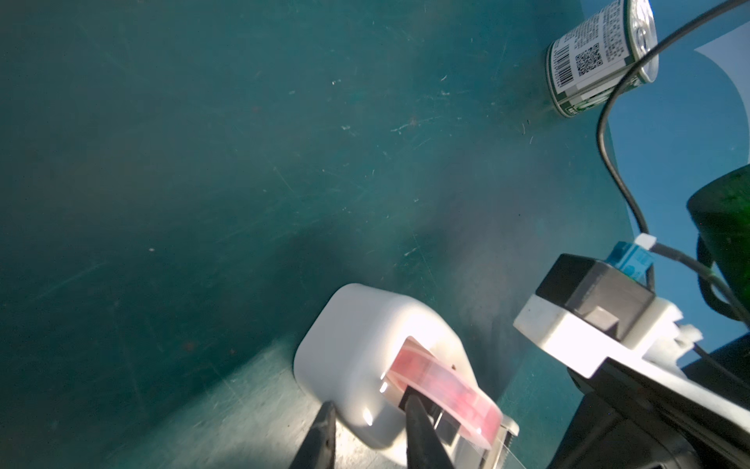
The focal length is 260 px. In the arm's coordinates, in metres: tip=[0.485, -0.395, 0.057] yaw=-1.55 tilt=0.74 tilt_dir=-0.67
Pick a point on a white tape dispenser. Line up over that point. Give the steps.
White tape dispenser: pixel (365, 332)
Spot straight below the gripper: (372, 388)
Offset right in the picture: about -0.002 m
Offset up in the picture: about 0.018 m
Picture right, in the arm's axes = (cos(yaw), sin(yaw)) = (cos(-1.55), sin(-1.55)) = (0.021, -1.000)
Picture up, in the arm's axes = (-sin(yaw), cos(yaw)) = (1.000, 0.021)
Move = offset right * picture right + offset up * picture up = -0.002 * (0.021, -1.000) + 0.018 * (1.000, 0.021) = (0.018, 0.002) m
Goal = tip + move = (0.485, -0.395) + (0.018, 0.002) = (0.503, -0.393) m
Length of the move = sqrt(0.018^2 + 0.002^2) = 0.018 m
Lined up to begin with (within 0.02 m)? 0.018 < 0.02, so yes
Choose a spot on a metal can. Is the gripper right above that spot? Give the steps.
Metal can: pixel (600, 57)
Spot straight below the gripper: (372, 388)
Offset right in the picture: about 0.217 m
Offset up in the picture: about 0.202 m
Picture right, in the arm's axes = (cos(yaw), sin(yaw)) = (cos(-1.55), sin(-1.55)) = (0.021, -1.000)
Picture up, in the arm's axes = (-sin(yaw), cos(yaw)) = (1.000, 0.021)
Move = offset right * picture right + offset up * picture up = 0.217 * (0.021, -1.000) + 0.202 * (1.000, 0.021) = (0.207, -0.213) m
Goal = tip + move = (0.485, -0.395) + (0.207, -0.213) = (0.692, -0.608) m
Length of the move = sqrt(0.207^2 + (-0.213)^2) = 0.297 m
Lined up (within 0.02 m)? 0.297 >= 0.02, so no
